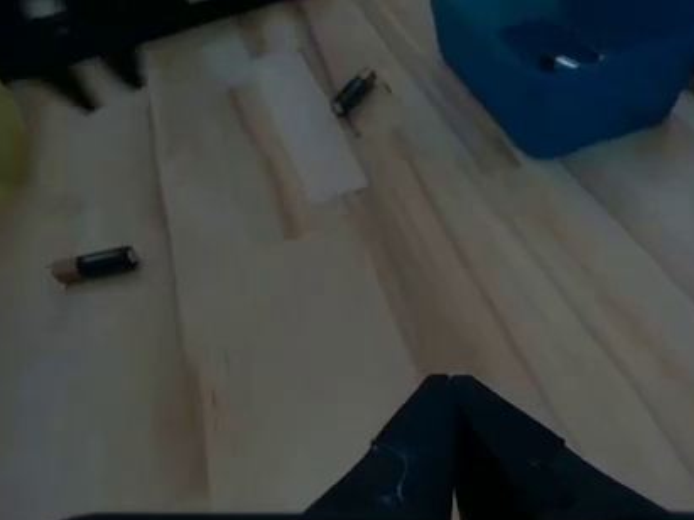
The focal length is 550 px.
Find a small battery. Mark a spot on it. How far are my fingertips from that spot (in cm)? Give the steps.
Where the fingertips would meet: at (449, 397), depth ≈ 10.9 cm
Small battery: at (115, 260), depth ≈ 33.4 cm
Ahead = object depth - fingertip depth = 33.4 - 10.9 = 22.5 cm
Right of the fingertips ≈ -18.3 cm
Down from the fingertips ≈ -4.5 cm
Straight-line distance = √(ahead² + right² + down²) = √(22.5² + (-18.3)² + (-4.5)²) = 29.3 cm
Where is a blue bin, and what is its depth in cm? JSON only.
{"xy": [588, 85], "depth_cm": 31.2}
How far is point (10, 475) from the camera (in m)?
0.266
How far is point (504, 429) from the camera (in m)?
0.078
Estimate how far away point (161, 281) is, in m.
0.333
